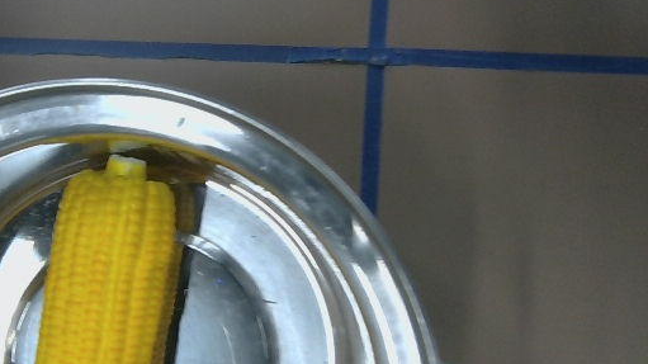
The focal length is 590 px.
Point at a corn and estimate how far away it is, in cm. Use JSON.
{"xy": [110, 284], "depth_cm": 26.4}
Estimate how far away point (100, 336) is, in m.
0.26
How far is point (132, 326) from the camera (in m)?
0.27
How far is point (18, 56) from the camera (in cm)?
33.7
